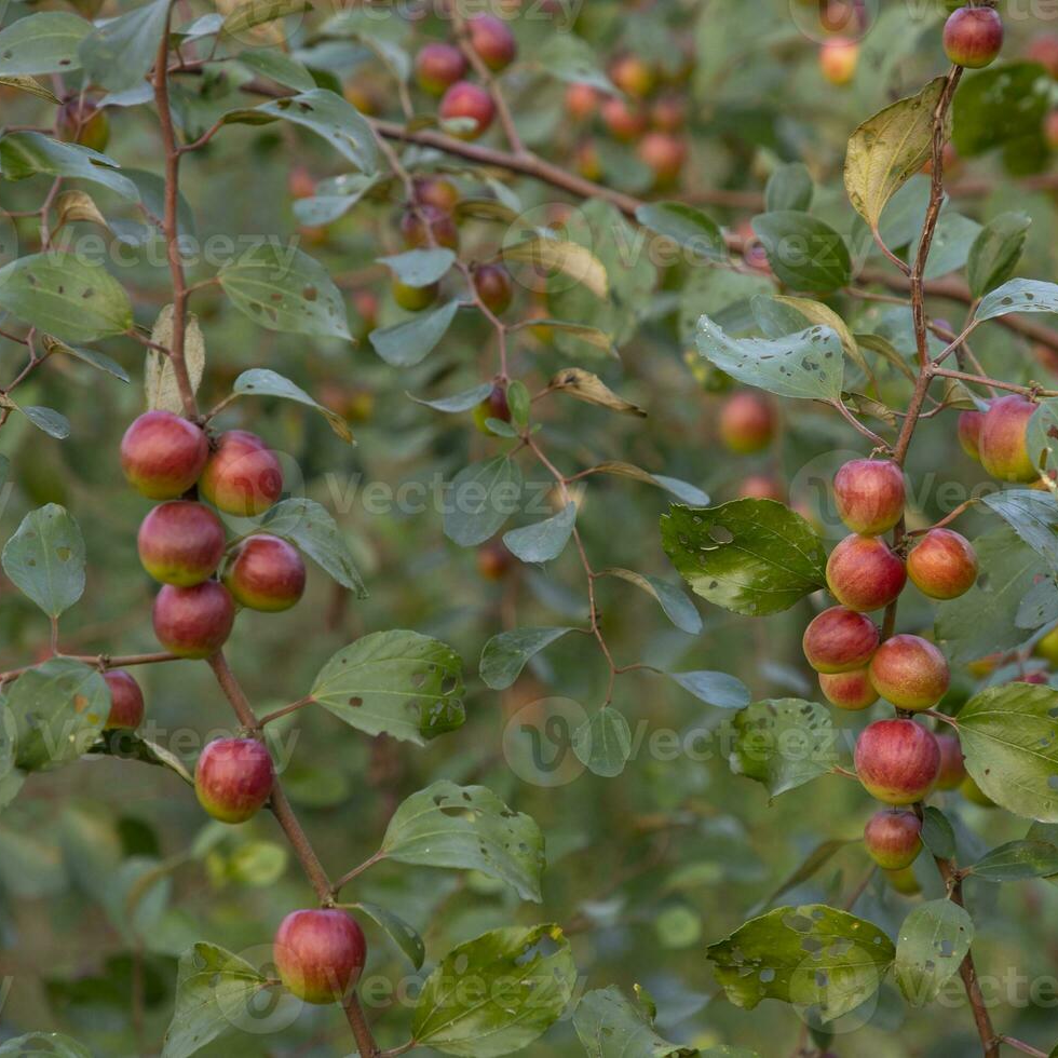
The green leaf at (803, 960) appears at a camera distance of 54.3 centimeters.
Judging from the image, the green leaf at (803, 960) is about 5.2 centimeters long.
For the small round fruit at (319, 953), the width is 2.6 centimeters.
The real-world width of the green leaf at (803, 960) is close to 3.2 centimeters.
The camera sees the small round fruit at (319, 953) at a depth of 53.2 centimeters.
